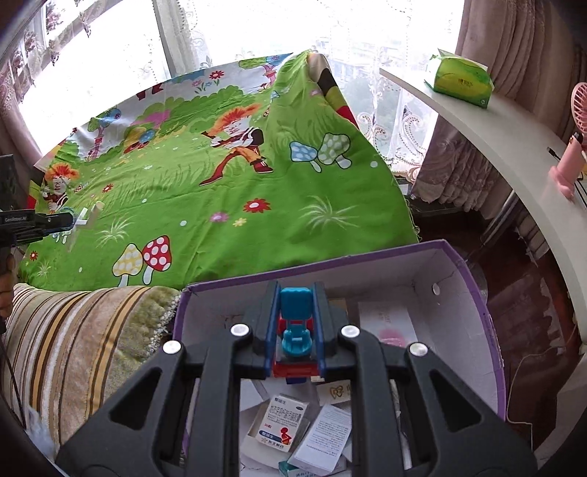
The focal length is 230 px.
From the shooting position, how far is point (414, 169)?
0.879 m

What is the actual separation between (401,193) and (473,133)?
0.151 m

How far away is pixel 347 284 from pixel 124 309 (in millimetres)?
246

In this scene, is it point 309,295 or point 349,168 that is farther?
point 349,168

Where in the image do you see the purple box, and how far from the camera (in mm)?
[477,315], 170 mm

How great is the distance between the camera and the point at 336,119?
0.955 ft

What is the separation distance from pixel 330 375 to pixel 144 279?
0.260 metres

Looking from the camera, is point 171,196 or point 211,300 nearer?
point 211,300

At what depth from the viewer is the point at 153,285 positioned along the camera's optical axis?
0.733 feet

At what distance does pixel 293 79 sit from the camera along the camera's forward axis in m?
0.382

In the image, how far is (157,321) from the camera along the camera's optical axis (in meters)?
0.175

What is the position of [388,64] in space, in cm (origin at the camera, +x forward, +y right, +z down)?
(46.1, 25.1, -45.1)

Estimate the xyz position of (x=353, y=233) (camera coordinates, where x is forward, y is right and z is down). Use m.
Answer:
(0.247, 0.063, 0.005)

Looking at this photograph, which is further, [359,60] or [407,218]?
[359,60]

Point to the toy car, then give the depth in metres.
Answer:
(295, 330), 0.118 metres

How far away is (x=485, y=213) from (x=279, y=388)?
47.00 inches

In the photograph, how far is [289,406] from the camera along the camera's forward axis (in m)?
0.185

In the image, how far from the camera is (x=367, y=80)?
565 millimetres

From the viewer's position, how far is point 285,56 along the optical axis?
0.510 m
